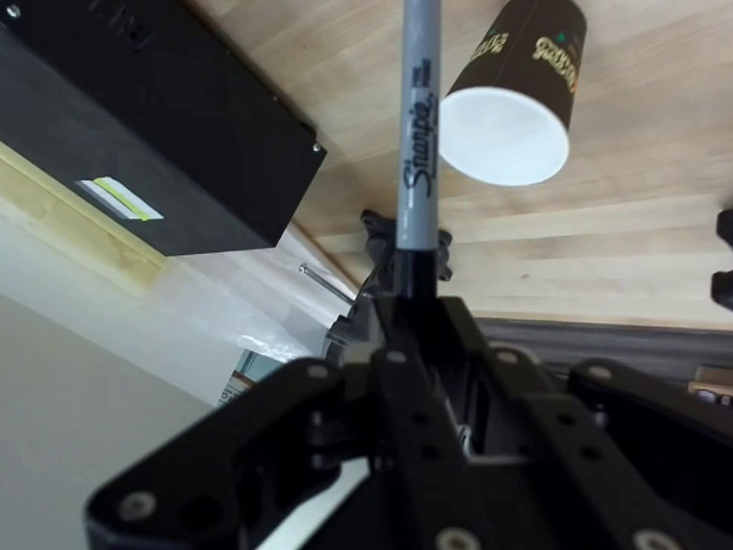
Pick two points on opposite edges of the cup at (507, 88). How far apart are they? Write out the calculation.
Actual size ≈ 7.2 cm
Edge pixels: (455, 81), (574, 98)
Size in the image = √((574 - 455)² + (98 - 81)²) = 120 px
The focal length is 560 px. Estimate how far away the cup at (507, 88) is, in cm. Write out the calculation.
Depth = focal length × actual size / size in the image = 560 × 7.2 / 120 = 33.6 cm
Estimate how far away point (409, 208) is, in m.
0.160
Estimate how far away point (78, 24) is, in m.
0.468
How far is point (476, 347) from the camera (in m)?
0.136
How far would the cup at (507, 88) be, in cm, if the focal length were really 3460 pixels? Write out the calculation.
Depth = focal length × actual size / size in the image = 3460 × 7.2 / 120 = 207.6 cm
